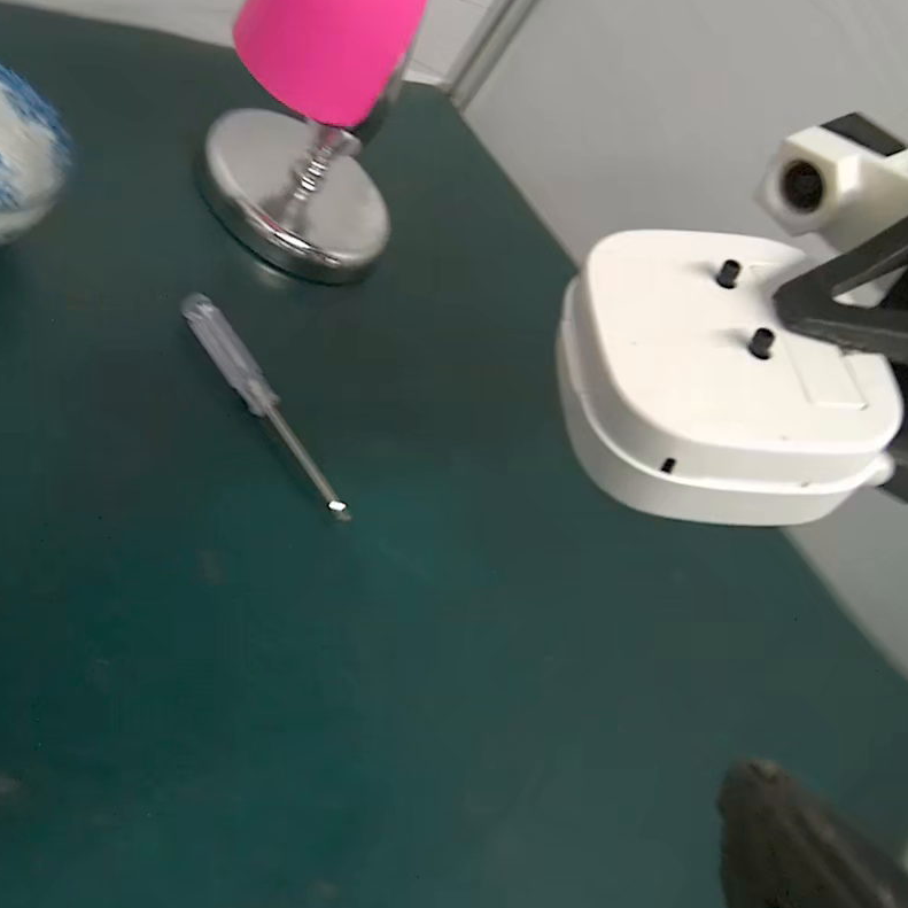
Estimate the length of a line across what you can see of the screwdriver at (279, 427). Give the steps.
Real span ≈ 14.5 cm
Edge pixels: (189, 296), (342, 520)
Span in the image = √((342 - 189)² + (520 - 296)²) = 271 px
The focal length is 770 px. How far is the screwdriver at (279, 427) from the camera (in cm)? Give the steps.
Depth = focal length × real span / span in the image = 770 × 14.5 / 271 = 41.2 cm
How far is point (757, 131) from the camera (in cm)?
66.7
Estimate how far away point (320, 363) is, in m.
0.473
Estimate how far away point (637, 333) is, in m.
0.235
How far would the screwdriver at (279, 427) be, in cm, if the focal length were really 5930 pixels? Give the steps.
Depth = focal length × real span / span in the image = 5930 × 14.5 / 271 = 317.3 cm
